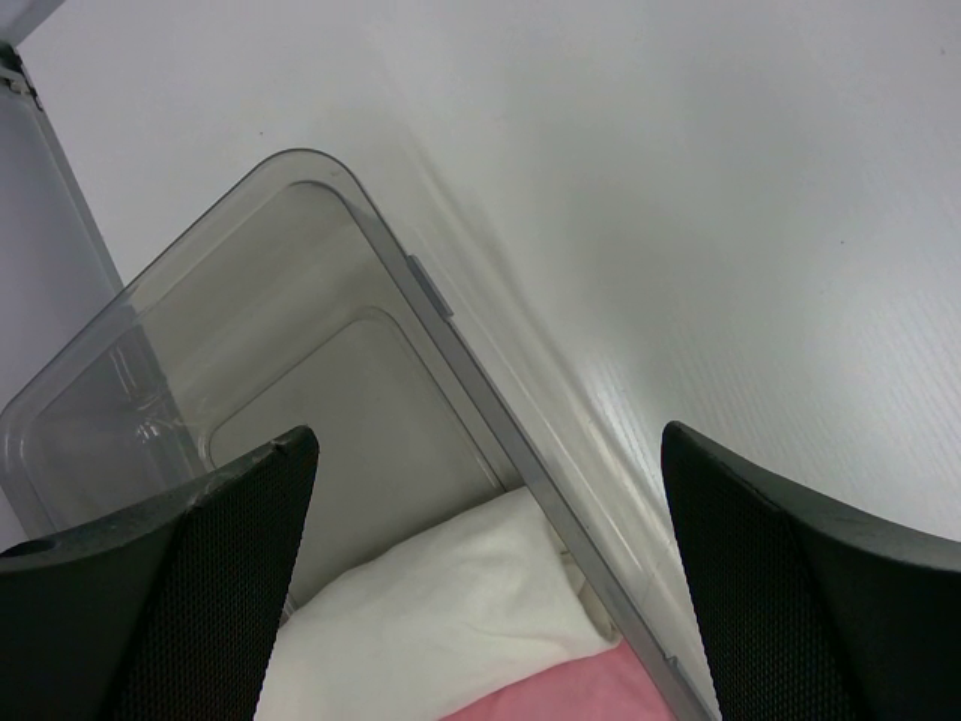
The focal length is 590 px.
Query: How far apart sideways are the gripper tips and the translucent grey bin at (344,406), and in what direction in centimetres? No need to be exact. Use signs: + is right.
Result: -9
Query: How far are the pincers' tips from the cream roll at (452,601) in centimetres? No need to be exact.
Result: 21
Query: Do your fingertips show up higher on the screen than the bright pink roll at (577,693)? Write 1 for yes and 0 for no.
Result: 1
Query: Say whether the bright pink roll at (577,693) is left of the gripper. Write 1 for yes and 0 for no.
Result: 0
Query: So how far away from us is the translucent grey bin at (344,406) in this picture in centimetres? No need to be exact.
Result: 39
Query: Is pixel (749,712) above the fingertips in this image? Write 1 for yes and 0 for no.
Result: 0
